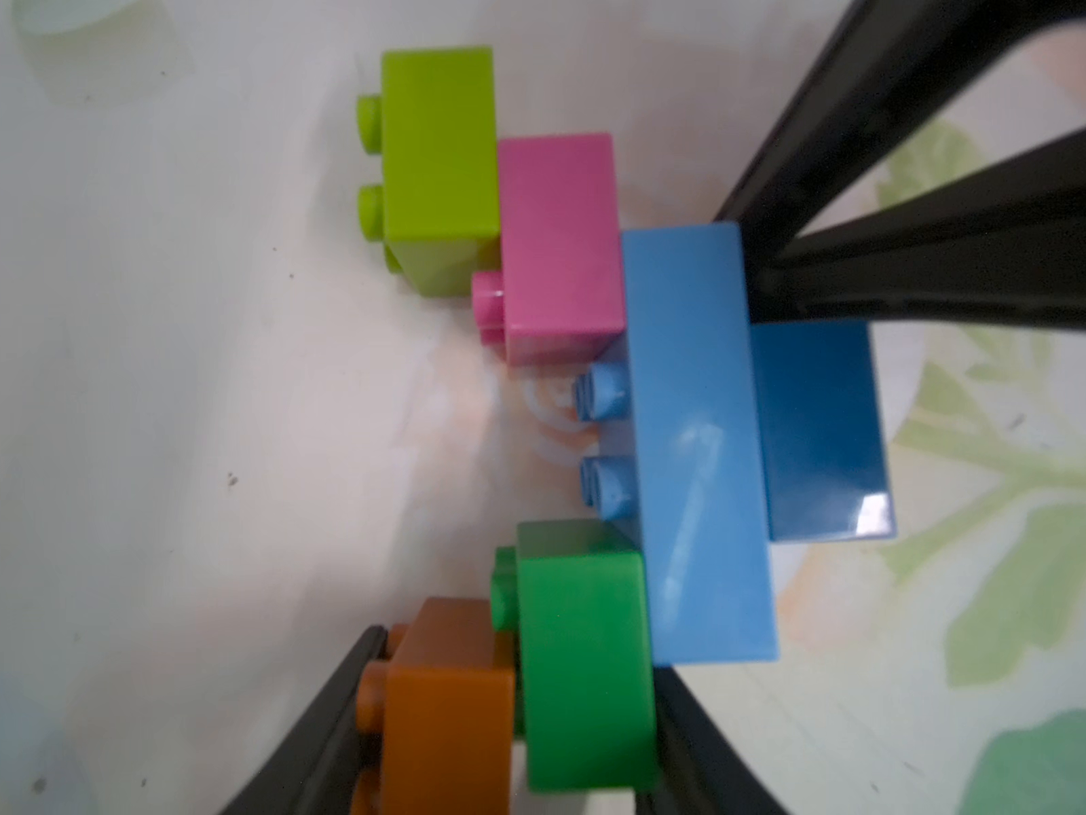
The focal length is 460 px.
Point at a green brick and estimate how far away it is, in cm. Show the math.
Position in the image: (583, 609)
Endpoints: (521, 662), (650, 651)
Apparent size = sqrt((650 - 521)^2 + (662 - 651)^2) = 129 px
Real size: about 2.1 cm
Depth = focal length * real size / apparent size = 460 * 2.1 / 129 = 7.5 cm
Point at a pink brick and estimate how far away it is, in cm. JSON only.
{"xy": [560, 315], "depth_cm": 8.1}
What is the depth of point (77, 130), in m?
0.12
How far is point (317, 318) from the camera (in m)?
0.11
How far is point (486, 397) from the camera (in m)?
0.11
